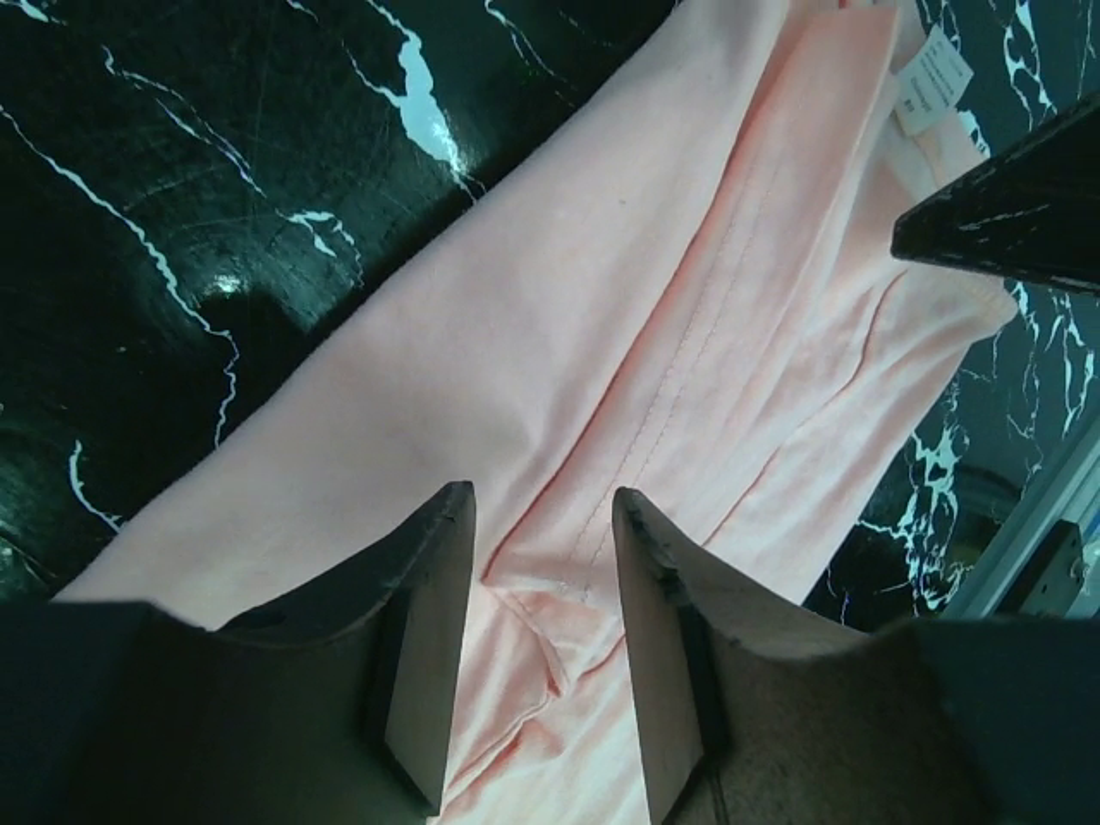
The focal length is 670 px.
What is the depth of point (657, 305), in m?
0.179
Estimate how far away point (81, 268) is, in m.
0.129
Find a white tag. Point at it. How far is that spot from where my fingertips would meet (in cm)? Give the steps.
Where the fingertips would meet: pixel (543, 505), depth ≈ 14.9 cm
White tag: pixel (934, 81), depth ≈ 23.9 cm
Ahead = object depth - fingertip depth = 23.9 - 14.9 = 9.0 cm
Right of the fingertips ≈ 14.0 cm
Down from the fingertips ≈ -14.1 cm
Total distance = √(ahead² + right² + down²) = √(9.0² + 14.0² + (-14.1)²) = 21.8 cm
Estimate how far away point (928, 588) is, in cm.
35.6
